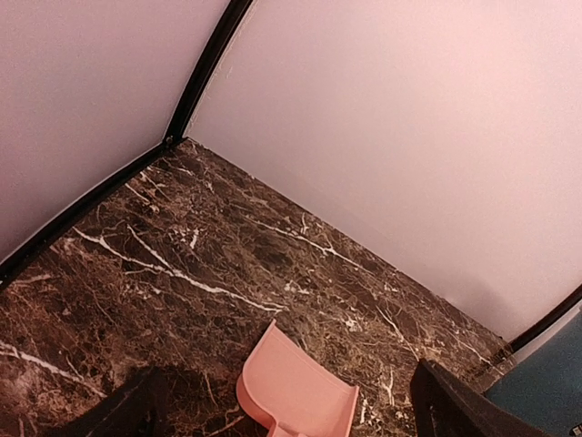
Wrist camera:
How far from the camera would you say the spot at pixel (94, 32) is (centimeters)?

22.4 centimeters.

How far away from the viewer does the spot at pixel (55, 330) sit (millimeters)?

220 millimeters.

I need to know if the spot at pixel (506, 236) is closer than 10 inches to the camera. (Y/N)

N.

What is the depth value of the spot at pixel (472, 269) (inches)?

27.0 inches.

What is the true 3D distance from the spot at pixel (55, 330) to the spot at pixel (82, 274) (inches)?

2.9 inches.

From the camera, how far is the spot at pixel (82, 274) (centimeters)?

27.7 centimeters.

